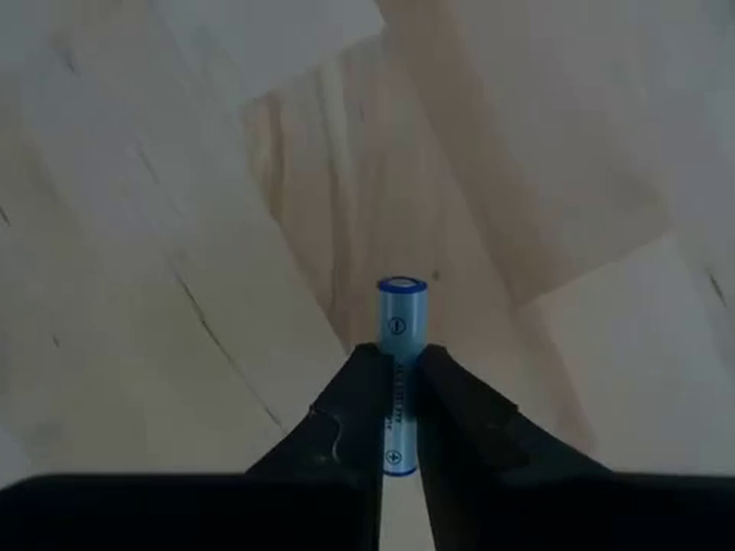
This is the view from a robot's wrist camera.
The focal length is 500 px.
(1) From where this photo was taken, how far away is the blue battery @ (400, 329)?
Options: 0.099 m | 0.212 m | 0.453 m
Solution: 0.099 m
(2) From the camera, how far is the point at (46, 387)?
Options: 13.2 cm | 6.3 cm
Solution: 13.2 cm
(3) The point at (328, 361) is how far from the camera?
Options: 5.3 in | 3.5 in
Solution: 5.3 in
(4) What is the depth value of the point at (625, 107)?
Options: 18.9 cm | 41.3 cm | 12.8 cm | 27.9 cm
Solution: 12.8 cm
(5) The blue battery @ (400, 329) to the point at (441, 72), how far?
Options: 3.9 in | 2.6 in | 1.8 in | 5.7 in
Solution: 2.6 in
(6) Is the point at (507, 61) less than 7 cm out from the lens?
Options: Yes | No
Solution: No
